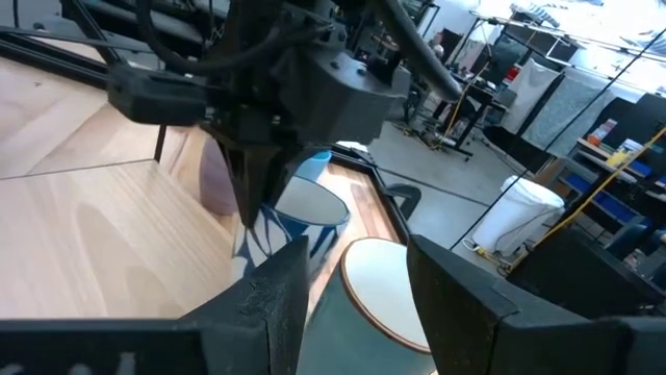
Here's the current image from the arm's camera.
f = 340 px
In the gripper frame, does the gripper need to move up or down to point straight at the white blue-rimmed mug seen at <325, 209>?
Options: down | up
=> down
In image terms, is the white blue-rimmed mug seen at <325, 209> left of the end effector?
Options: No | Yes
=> Yes
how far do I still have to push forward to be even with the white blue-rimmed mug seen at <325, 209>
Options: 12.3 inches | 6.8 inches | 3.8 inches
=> 6.8 inches
